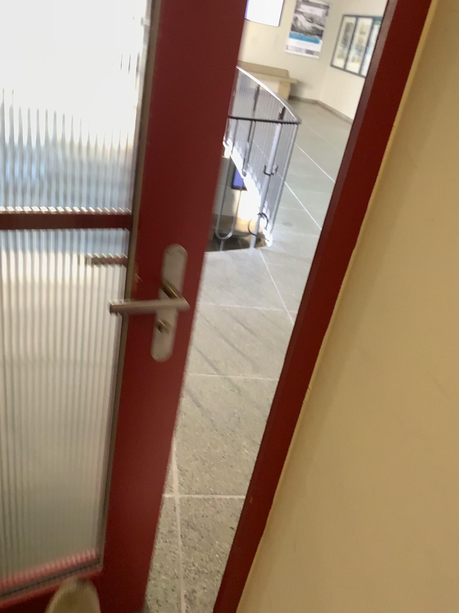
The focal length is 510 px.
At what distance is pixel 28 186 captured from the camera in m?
0.98

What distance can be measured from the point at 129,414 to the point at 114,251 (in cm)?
39

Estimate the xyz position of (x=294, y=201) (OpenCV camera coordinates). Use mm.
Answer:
(604, -983, 4863)

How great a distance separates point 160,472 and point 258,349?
1540 mm

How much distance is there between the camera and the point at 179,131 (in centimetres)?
74

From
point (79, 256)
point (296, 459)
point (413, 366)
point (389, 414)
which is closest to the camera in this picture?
point (413, 366)

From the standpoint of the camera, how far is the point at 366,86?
44cm

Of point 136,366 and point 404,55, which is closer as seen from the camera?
point 404,55

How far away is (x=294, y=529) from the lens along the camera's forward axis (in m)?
0.55

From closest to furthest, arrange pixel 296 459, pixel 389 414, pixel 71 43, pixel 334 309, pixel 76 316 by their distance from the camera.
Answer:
pixel 389 414 → pixel 334 309 → pixel 296 459 → pixel 71 43 → pixel 76 316

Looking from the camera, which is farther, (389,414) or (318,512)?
(318,512)

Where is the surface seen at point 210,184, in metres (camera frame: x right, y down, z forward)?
(-0.03, -0.19, 0.79)

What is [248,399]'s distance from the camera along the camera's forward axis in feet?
7.37

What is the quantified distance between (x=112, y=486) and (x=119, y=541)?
0.60 feet

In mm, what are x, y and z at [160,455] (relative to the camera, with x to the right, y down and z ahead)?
(-146, 312, 1065)

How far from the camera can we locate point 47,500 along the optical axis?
1609mm

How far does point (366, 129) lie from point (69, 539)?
157cm

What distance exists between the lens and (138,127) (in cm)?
75

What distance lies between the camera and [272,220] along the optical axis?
385 centimetres

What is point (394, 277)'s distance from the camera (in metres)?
0.38

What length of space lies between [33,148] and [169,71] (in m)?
0.22

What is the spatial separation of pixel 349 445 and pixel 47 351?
4.17 ft
